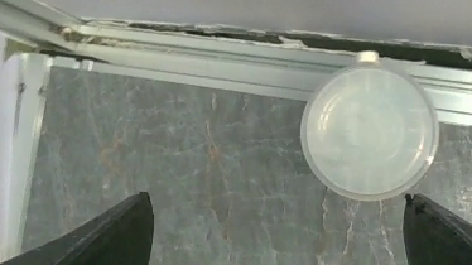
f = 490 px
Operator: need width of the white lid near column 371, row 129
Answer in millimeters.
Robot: 64 millimeters
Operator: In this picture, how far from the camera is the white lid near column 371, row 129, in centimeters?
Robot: 23.8 centimeters
